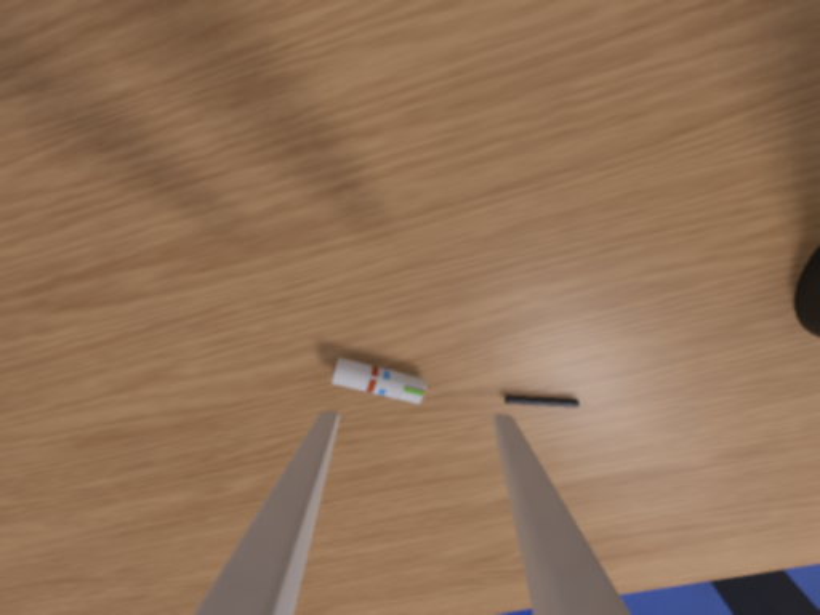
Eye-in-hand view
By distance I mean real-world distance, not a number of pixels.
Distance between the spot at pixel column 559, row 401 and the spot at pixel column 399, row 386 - 98 mm
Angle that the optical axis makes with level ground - 63°
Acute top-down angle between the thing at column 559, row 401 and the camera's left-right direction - 5°
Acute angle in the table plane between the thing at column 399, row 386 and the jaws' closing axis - 18°
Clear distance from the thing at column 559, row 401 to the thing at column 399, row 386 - 51 mm
